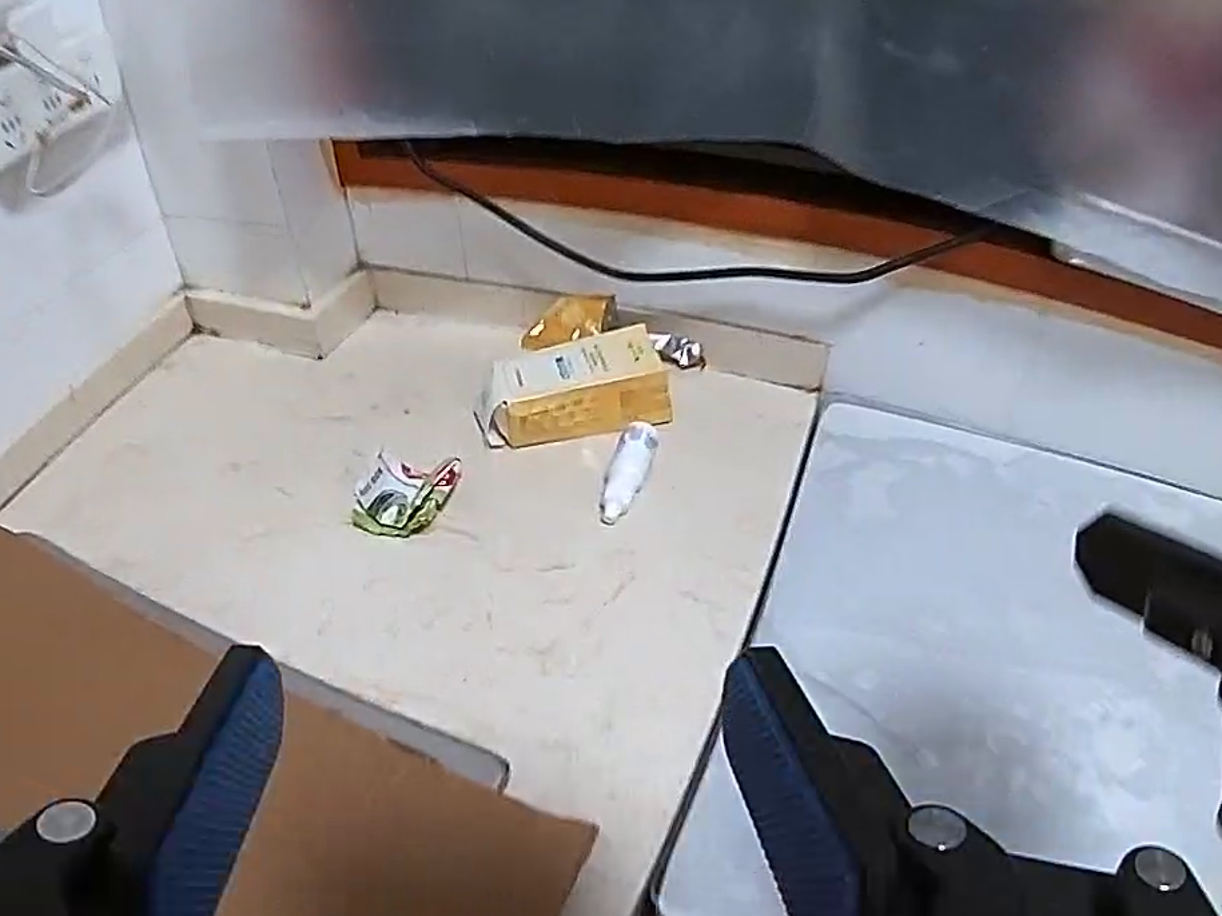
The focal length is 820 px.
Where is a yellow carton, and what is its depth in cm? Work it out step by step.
Pixel: (582, 402)
Opposite edges: (478, 407), (669, 371)
Size in pixels = sqrt((669 - 478)**2 + (407 - 371)**2) = 194 px
Real size ~ 13.2 cm
Depth = focal length * real size / size in pixels = 820 * 13.2 / 194 = 55.8 cm
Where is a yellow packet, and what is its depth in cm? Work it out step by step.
Pixel: (569, 317)
Opposite edges: (527, 330), (614, 305)
Size in pixels = sqrt((614 - 527)**2 + (330 - 305)**2) = 91 px
Real size ~ 6.7 cm
Depth = focal length * real size / size in pixels = 820 * 6.7 / 91 = 60.4 cm
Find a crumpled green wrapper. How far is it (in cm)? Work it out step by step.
Pixel: (408, 492)
Opposite edges: (355, 491), (448, 501)
Size in pixels = sqrt((448 - 355)**2 + (501 - 491)**2) = 94 px
Real size ~ 6.0 cm
Depth = focal length * real size / size in pixels = 820 * 6.0 / 94 = 52.3 cm
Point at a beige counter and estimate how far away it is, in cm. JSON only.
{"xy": [497, 605], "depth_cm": 46.4}
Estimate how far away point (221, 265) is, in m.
0.690
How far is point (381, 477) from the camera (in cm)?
53.8
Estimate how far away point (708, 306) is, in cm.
57.8
